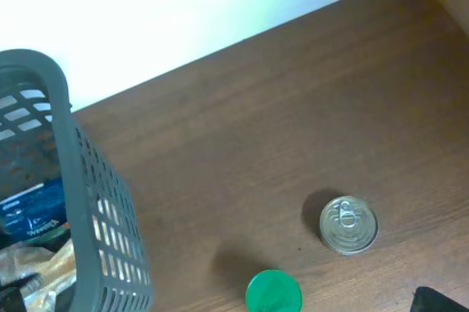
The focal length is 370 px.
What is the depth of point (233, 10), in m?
0.603
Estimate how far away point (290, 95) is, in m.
0.613
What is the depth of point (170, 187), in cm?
59.0
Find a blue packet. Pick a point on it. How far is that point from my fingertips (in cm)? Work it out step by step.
Where the fingertips would meet: at (220, 307), depth ~ 9.5 cm
Blue packet: at (33, 213), depth ~ 50.1 cm
Forward = object depth - fingertip depth = 50.1 - 9.5 = 40.6 cm
Right of the fingertips ~ -25.5 cm
Down from the fingertips ~ 2.2 cm
Total distance = sqrt(forward**2 + right**2 + down**2) = sqrt(40.6**2 + (-25.5)**2 + 2.2**2) = 48.0 cm
